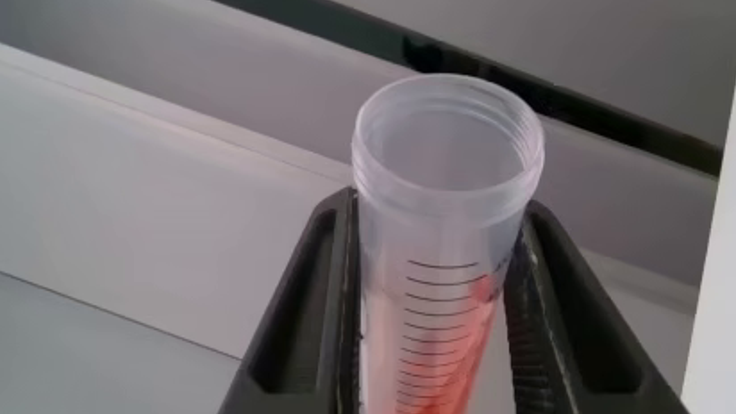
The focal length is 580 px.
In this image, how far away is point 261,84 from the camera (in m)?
1.091

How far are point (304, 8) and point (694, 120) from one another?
1013mm

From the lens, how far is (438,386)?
0.432 ft

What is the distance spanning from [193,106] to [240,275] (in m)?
0.363

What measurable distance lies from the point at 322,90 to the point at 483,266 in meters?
0.994

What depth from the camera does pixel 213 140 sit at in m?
0.864

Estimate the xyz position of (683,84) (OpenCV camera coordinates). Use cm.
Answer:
(78.7, -30.5, 144.2)

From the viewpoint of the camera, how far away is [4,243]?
1132 mm

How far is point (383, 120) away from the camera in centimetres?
11.3

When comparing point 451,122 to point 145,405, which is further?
point 145,405

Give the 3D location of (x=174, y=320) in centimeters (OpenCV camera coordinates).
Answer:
(-38.7, 22.7, 114.4)

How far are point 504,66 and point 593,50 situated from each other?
0.227m

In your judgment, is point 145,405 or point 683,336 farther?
point 145,405

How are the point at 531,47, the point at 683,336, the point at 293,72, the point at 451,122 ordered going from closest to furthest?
the point at 451,122 < the point at 683,336 < the point at 293,72 < the point at 531,47

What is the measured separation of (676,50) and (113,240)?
1374mm

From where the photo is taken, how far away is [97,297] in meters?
1.164

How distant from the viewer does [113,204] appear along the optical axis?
3.246 feet

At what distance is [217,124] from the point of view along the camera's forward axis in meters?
0.882

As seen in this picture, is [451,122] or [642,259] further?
[642,259]

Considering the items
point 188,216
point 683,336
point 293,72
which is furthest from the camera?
point 293,72

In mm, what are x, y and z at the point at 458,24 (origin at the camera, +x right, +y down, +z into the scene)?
(223, -451, 1446)

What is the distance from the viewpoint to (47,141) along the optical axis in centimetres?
94.0

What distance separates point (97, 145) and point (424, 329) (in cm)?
91.9
